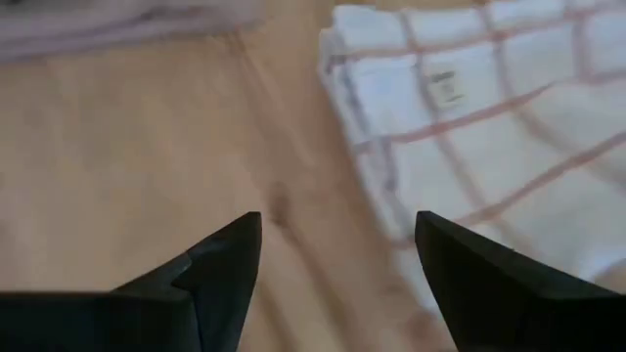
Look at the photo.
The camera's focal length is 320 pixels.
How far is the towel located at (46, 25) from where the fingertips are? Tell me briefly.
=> 24.9 centimetres, roughly.
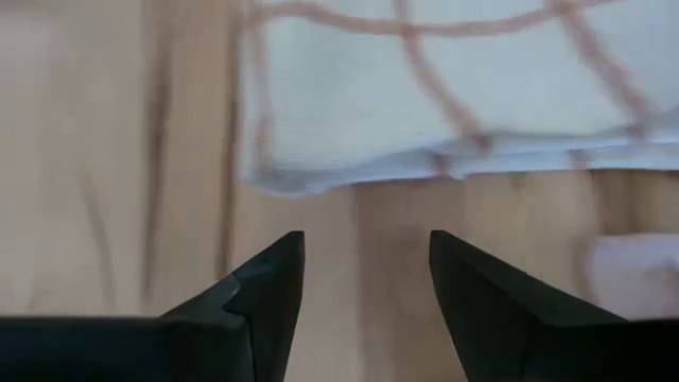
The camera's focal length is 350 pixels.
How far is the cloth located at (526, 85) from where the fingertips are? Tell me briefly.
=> 9.1 centimetres, roughly.
